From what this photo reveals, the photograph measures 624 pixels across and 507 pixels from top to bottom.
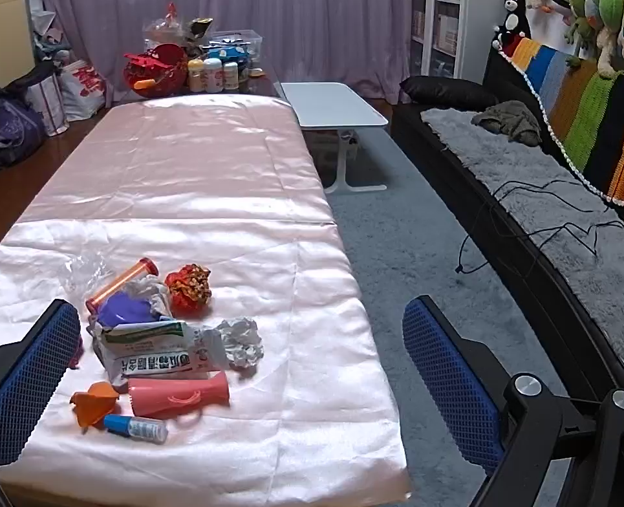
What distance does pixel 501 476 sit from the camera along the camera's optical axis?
0.056 metres

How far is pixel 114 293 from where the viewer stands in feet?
1.330

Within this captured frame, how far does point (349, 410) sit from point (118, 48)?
2.575 m

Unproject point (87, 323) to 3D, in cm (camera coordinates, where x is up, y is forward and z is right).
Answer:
(-8.8, 39.8, -24.9)

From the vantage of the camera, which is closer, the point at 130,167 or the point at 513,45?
the point at 130,167

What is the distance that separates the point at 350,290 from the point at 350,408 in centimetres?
16.3

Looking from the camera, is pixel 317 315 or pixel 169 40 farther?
pixel 169 40

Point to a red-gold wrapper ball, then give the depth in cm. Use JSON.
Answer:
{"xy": [189, 282], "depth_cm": 41.9}

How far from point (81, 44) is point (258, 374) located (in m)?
2.595

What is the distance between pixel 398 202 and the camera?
1.409m

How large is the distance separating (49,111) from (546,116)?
8.211ft

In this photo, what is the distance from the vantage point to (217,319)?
430 mm

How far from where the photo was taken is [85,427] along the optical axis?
299 millimetres

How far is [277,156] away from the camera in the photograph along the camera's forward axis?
2.516 ft

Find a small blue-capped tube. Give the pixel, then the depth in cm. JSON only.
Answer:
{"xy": [136, 429], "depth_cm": 29.8}

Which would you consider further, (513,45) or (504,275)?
(513,45)

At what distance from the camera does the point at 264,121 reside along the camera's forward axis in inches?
36.31

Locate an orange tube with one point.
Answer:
[121, 279]

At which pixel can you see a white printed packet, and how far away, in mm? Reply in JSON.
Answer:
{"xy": [152, 350], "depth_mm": 343}

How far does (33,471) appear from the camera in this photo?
252 mm

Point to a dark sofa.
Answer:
(582, 259)

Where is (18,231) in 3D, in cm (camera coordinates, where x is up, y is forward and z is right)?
(1.9, 50.9, -46.2)
